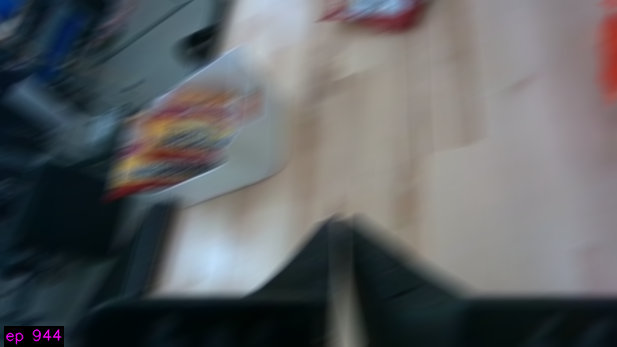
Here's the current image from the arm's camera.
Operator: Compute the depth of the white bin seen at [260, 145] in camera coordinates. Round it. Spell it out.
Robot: Thirty-three centimetres
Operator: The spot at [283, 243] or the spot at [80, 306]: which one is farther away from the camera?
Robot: The spot at [80, 306]
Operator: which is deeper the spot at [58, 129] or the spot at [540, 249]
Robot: The spot at [58, 129]
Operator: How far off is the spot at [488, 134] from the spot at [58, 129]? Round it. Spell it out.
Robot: Four hundred eighteen centimetres
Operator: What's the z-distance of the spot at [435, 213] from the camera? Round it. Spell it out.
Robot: Twenty-four centimetres
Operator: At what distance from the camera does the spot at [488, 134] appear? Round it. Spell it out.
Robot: Twenty-four centimetres
